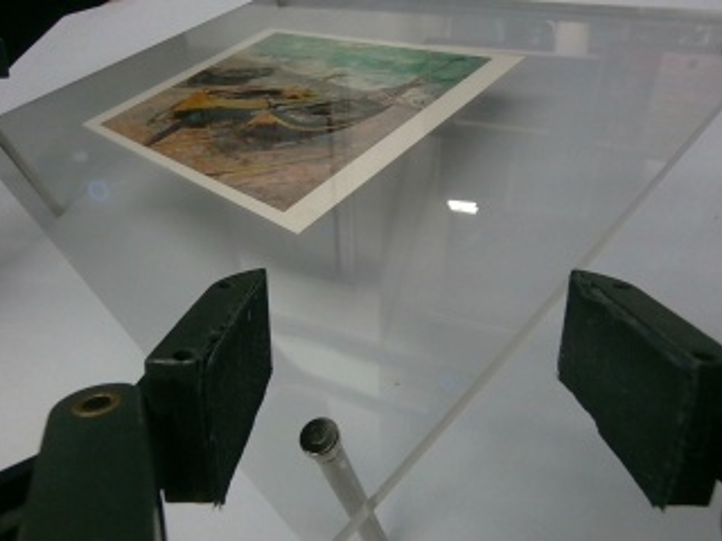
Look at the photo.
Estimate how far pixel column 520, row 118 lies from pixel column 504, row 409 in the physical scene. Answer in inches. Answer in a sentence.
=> Pixel column 520, row 118 lies at a distance from pixel column 504, row 409 of about 5.1 in.
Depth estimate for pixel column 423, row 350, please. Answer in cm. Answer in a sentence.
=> The camera is separated from pixel column 423, row 350 by 16.7 cm.
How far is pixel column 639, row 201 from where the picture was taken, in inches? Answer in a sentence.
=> The z-distance from the camera to pixel column 639, row 201 is 6.4 in.
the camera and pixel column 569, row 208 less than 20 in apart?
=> yes
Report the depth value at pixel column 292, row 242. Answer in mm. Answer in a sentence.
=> The depth of pixel column 292, row 242 is 224 mm.
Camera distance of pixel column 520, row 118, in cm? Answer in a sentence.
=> From the viewpoint of this photo, pixel column 520, row 118 is 21.2 cm away.
